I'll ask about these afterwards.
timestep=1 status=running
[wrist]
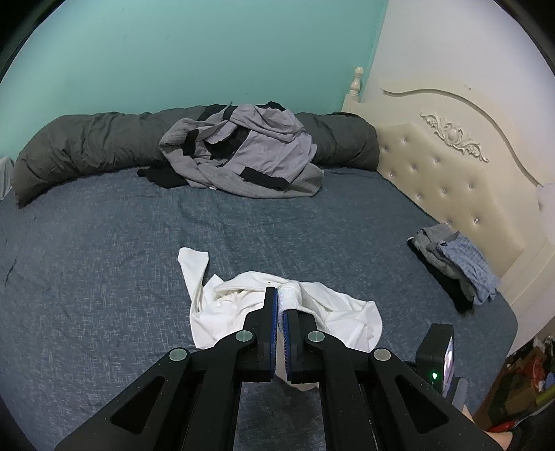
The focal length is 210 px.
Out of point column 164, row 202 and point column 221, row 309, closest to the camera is point column 221, row 309.
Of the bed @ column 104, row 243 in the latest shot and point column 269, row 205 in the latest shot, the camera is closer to the bed @ column 104, row 243 in the latest shot.
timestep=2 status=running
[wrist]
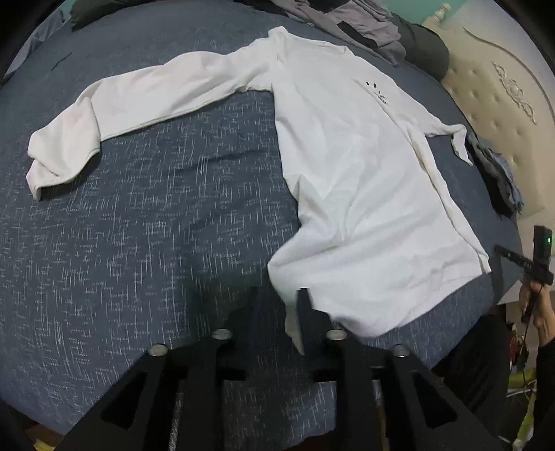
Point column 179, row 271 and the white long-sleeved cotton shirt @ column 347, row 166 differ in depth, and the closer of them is point column 179, row 271.
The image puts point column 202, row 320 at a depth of 0.143 m.
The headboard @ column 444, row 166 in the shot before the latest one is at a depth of 0.666 m.
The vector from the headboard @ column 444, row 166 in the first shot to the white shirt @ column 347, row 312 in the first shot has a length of 0.801 m.
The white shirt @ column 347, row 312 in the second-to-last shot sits 0.348 m from the camera.
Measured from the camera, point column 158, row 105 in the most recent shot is 0.171 m away.
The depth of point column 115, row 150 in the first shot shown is 0.553 m.
